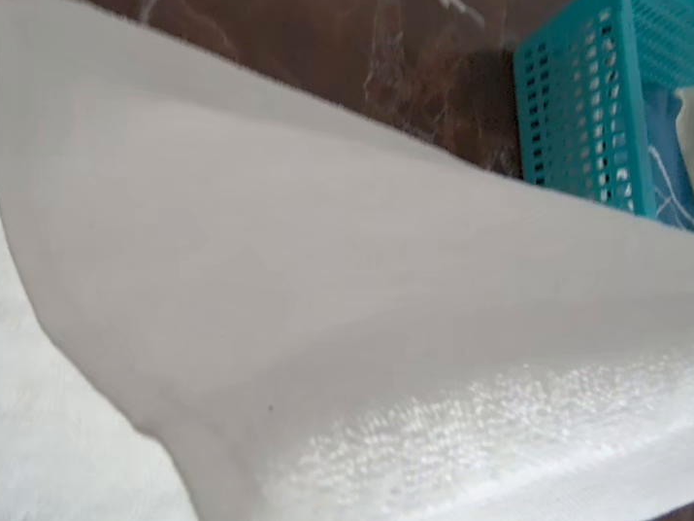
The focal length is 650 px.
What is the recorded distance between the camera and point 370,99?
1.402ft

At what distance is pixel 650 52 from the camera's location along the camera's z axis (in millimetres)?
630

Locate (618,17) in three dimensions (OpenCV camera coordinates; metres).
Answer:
(0.174, -0.152, 0.459)

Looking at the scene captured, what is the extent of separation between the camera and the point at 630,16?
45.8 centimetres

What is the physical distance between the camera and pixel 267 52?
36.8cm

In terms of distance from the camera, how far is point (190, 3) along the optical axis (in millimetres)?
332

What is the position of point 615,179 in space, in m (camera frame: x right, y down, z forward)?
(0.174, -0.052, 0.469)

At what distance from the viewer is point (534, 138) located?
1.746 ft

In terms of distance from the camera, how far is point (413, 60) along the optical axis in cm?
46.3

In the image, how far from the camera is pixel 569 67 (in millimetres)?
504

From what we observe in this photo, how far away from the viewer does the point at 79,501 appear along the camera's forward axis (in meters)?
0.266
